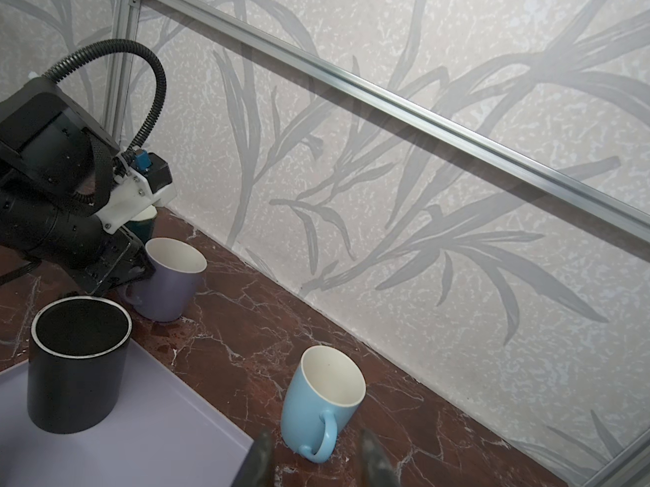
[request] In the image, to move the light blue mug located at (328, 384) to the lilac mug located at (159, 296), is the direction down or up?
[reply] Up
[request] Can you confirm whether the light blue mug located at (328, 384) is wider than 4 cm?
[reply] Yep
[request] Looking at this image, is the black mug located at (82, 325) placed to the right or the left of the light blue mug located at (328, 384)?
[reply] Left
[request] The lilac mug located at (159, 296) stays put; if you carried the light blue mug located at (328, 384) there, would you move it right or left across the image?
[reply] Left
